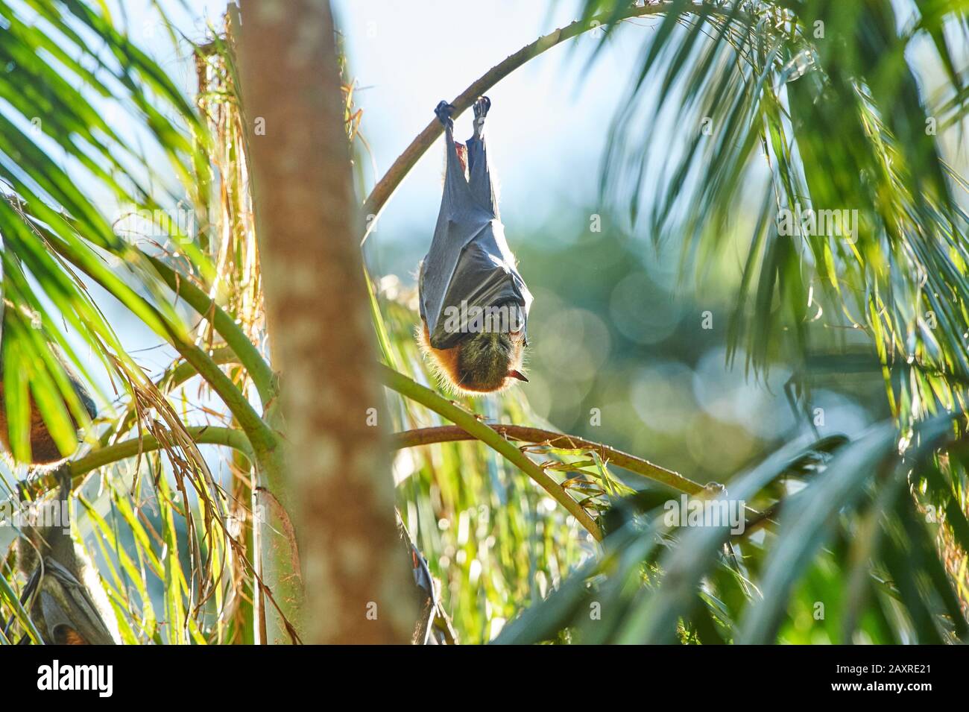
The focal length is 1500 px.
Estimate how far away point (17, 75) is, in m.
0.913
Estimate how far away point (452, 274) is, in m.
1.417
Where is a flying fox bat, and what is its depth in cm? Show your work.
Location: (470, 274)
Opposite edges: (446, 103), (478, 391)
Size in pixels = √((478 − 446)² + (391 − 103)²) = 290 px
Real size ≈ 28.0 cm
Distance = focal length × real size ÷ size in pixels = 1500 × 28.0 ÷ 290 = 144.8 cm
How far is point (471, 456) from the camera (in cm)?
132.9
